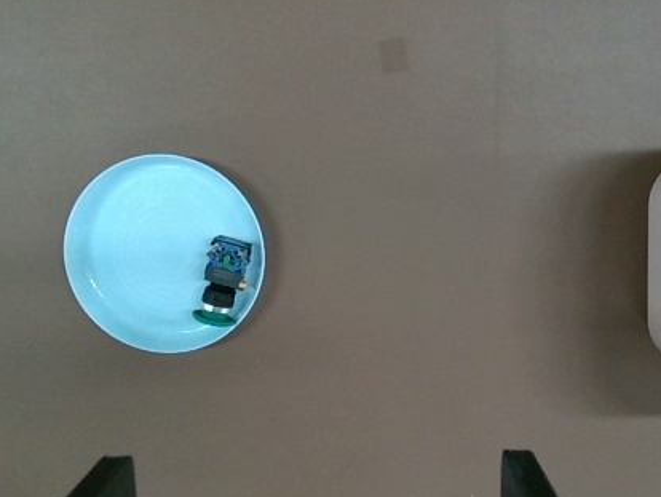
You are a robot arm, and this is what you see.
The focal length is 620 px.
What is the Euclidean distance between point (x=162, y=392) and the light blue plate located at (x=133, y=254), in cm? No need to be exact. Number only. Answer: 14
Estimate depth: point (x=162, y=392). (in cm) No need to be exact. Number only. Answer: 61
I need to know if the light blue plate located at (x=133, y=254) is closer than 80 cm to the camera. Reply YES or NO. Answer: YES.
